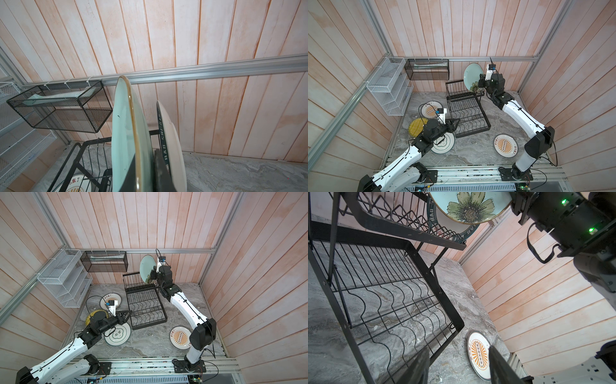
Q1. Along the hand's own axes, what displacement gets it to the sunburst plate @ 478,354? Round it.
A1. Right: 9 centimeters / down: 35 centimeters / forward: 24 centimeters.

